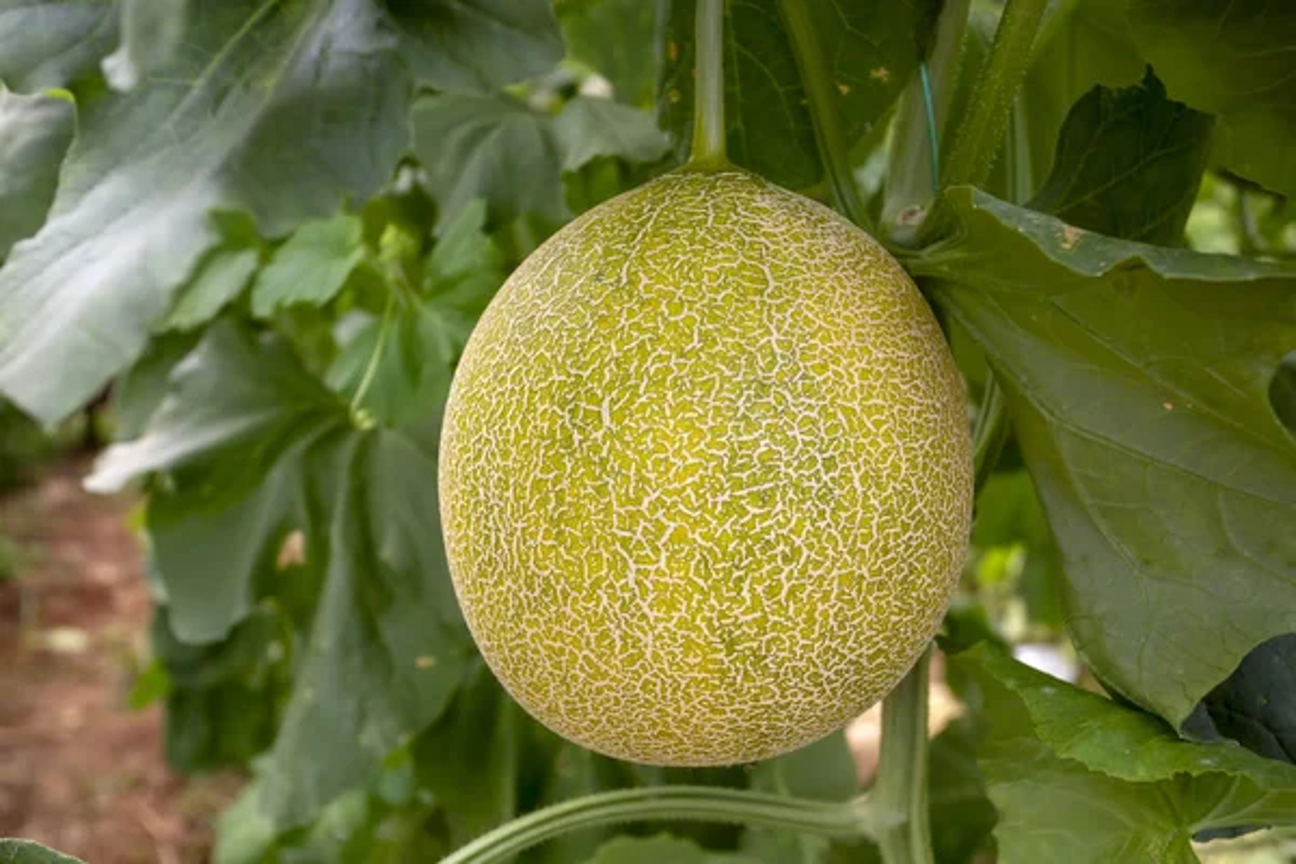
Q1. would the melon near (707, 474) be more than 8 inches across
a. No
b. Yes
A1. a

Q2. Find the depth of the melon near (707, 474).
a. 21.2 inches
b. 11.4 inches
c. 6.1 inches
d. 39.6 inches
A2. a

